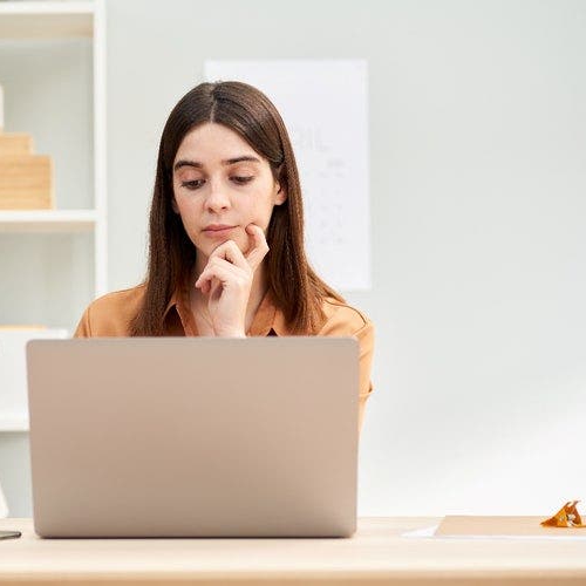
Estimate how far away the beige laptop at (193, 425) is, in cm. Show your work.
Edge pixels: (28, 437), (358, 437)
Real size ~ 32.2 cm
Apparent size = 358 - 28 = 330 px
Focal length ~ 1170 px
Depth = focal length * real size / apparent size = 1170 * 32.2 / 330 = 114.2 cm
